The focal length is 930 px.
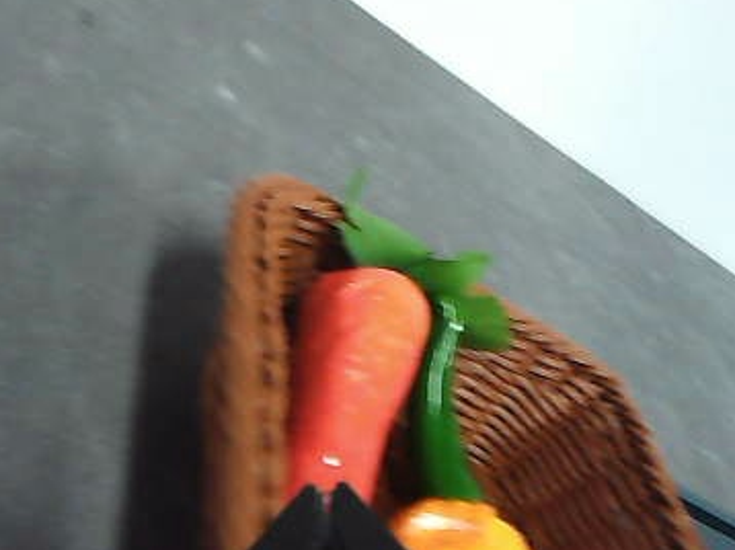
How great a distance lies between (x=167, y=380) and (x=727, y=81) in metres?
0.666

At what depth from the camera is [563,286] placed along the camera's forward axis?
2.033 ft

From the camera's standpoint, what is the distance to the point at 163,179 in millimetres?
390

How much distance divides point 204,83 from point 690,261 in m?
0.571

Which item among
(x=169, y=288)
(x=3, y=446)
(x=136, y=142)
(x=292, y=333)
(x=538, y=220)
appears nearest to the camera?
(x=3, y=446)

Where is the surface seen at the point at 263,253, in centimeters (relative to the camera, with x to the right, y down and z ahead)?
(-3.0, -0.6, 27.0)

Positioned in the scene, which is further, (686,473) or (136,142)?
(686,473)

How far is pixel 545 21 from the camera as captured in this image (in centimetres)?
76.9

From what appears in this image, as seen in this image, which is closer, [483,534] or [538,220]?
[483,534]

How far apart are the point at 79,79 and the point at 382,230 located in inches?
6.48

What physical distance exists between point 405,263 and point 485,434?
0.096m

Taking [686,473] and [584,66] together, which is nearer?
[686,473]

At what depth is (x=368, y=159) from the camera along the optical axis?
55.0 cm

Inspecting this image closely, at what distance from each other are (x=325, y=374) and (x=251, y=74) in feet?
0.957

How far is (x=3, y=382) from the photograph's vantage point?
0.264 metres

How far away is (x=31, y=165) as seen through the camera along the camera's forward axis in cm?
34.0

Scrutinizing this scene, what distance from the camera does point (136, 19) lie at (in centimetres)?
47.5

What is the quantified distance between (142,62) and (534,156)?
16.41 inches

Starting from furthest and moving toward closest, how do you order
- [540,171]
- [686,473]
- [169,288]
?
1. [540,171]
2. [686,473]
3. [169,288]

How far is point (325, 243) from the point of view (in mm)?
320

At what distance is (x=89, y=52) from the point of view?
421mm

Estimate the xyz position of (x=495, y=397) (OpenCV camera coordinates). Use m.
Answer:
(0.051, 0.049, 0.376)

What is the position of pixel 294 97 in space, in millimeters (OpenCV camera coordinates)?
(-42, -103, 541)
